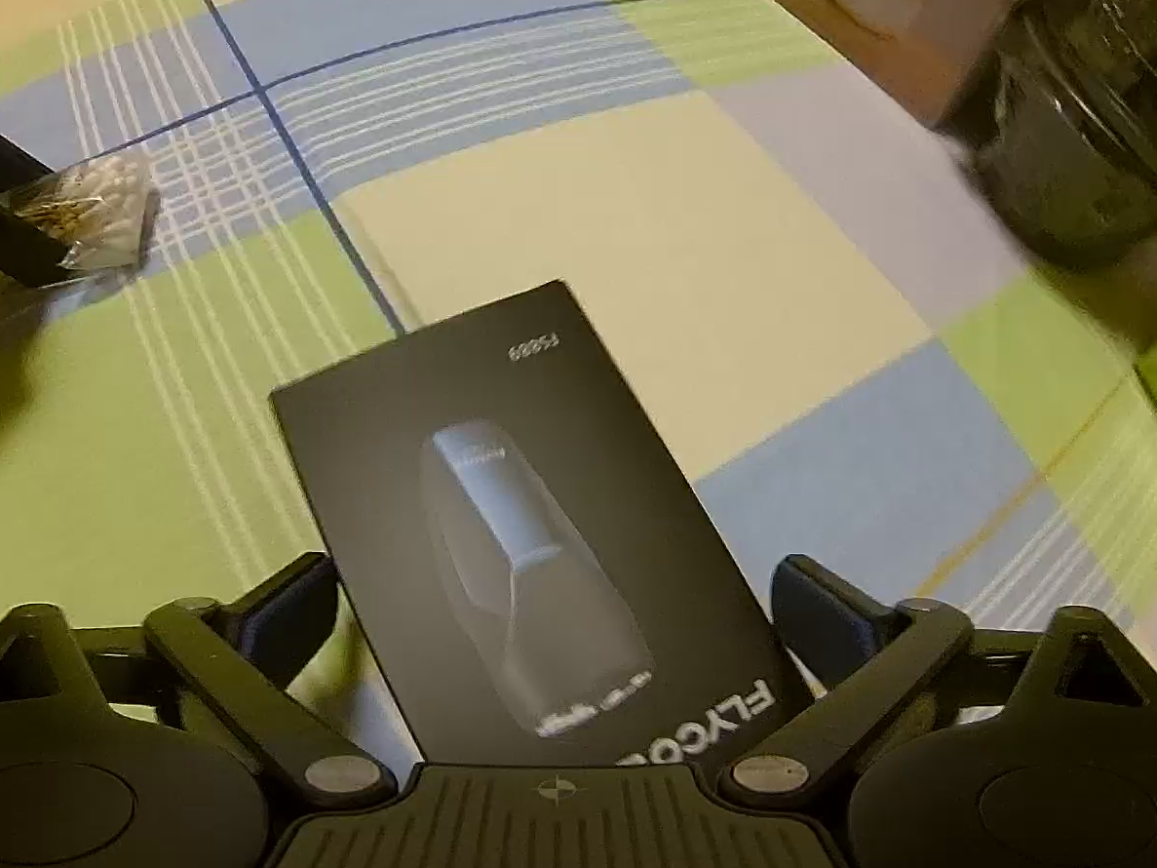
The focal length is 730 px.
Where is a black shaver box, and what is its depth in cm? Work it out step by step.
Position in the image: (520, 514)
Opposite edges: (370, 640), (689, 485)
Apparent size = sqrt((689 - 370)**2 + (640 - 485)**2) = 355 px
Actual size ~ 7.2 cm
Depth = focal length * actual size / apparent size = 730 * 7.2 / 355 = 14.8 cm
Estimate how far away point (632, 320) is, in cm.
22.8
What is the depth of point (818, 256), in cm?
25.8
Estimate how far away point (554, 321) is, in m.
0.167
